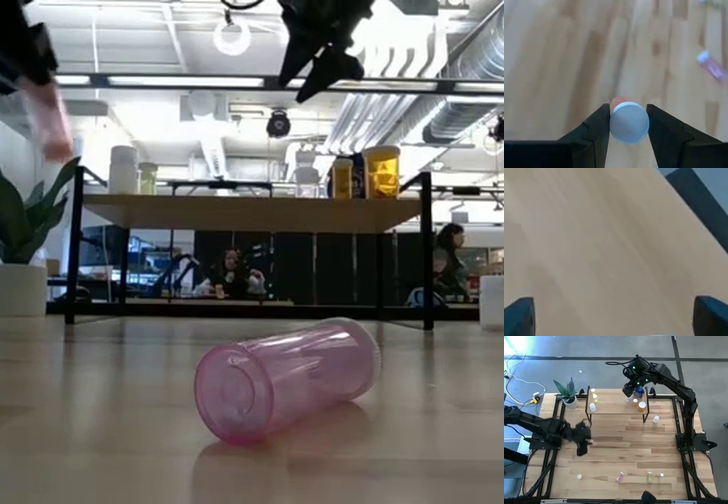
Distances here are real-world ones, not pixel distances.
Judging from the image, how far is the point at <539, 294> from the point at <614, 220>? -> 8.1 centimeters
From this vantage point, how far off is the point at <642, 276>? -> 27.9 centimeters
For this image, determine the depth of the point at <726, 300>. -> 27.4 centimeters
